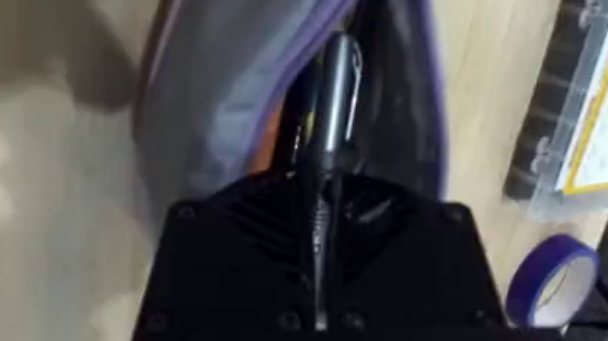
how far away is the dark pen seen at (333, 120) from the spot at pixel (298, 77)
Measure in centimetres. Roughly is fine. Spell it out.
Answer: Two centimetres.
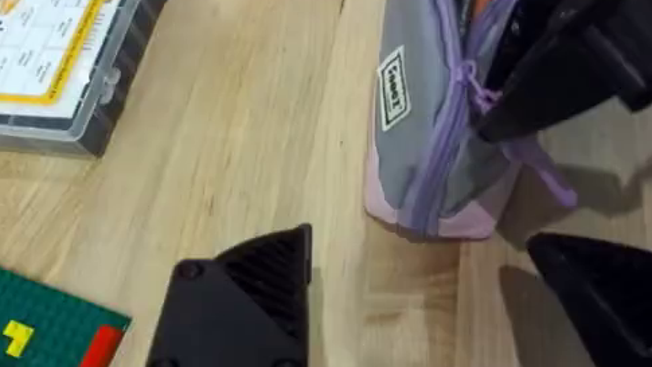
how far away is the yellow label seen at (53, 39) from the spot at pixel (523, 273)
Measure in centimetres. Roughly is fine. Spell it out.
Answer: Thirty-three centimetres.
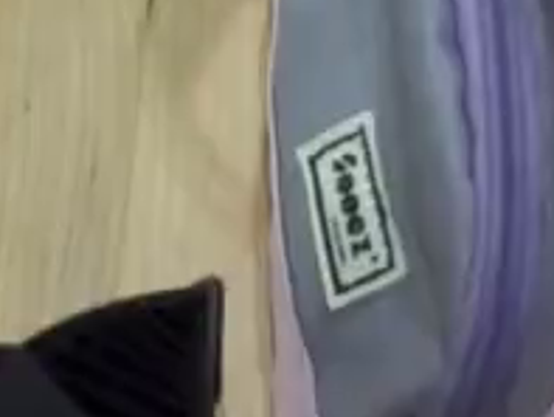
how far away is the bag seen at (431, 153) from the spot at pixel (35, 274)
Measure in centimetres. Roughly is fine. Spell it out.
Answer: Thirteen centimetres.
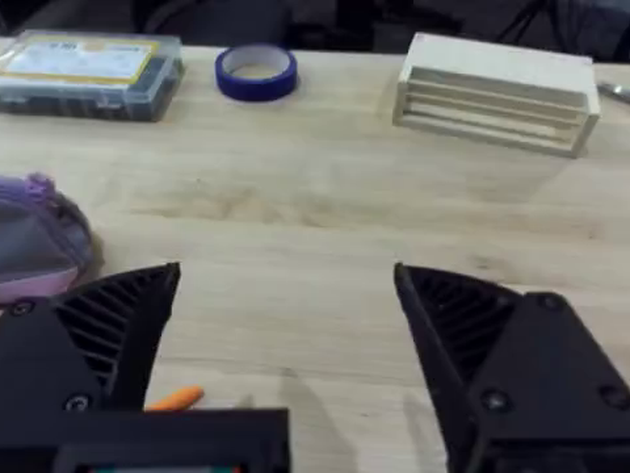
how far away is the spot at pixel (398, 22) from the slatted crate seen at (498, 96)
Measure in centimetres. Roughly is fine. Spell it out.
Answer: Two hundred fifteen centimetres.
